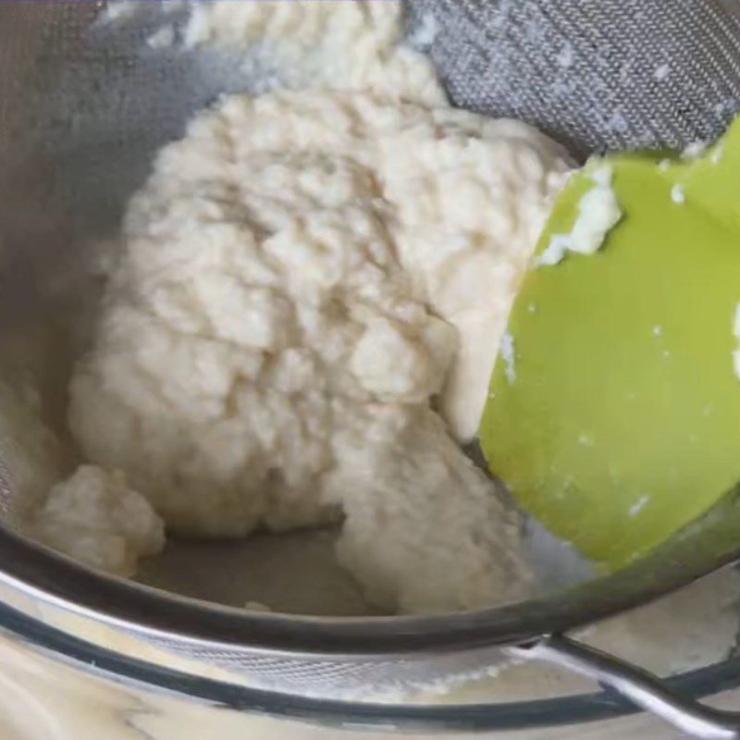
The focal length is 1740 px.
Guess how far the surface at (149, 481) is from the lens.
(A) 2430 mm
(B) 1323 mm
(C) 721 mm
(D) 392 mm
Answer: D
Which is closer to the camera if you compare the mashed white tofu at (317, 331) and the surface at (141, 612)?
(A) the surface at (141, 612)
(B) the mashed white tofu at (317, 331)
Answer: A
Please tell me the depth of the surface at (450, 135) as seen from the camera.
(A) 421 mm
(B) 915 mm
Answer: A
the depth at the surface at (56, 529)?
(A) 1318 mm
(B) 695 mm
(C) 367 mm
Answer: C
